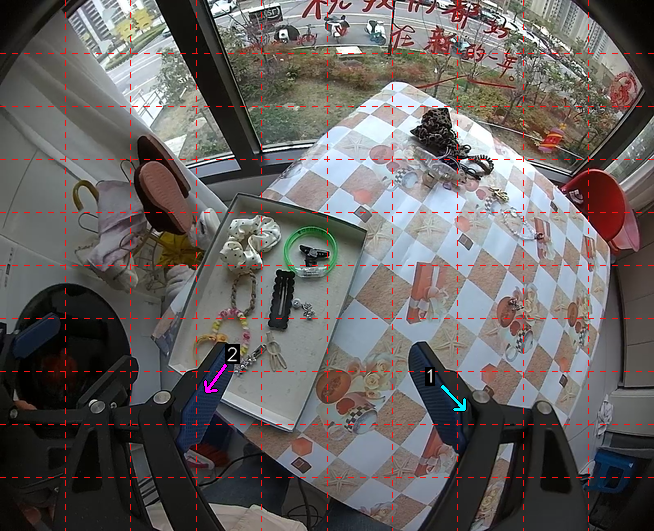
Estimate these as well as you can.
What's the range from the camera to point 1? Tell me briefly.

Approximately 2.5 inches.

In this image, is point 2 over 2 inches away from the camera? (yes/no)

Yes.

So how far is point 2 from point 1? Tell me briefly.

~3.7 inches

